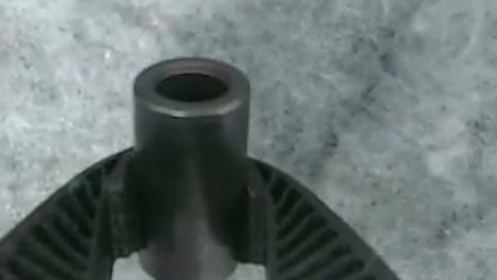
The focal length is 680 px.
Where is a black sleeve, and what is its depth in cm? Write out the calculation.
Pixel: (192, 224)
Opposite edges: (132, 175), (247, 171)
Apparent span = sqrt((247 - 132)**2 + (175 - 171)**2) = 115 px
True span ~ 2.0 cm
Distance = focal length * true span / apparent span = 680 * 2.0 / 115 = 11.8 cm
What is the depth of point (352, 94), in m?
0.139
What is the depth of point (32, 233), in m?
0.102
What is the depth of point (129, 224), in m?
0.116
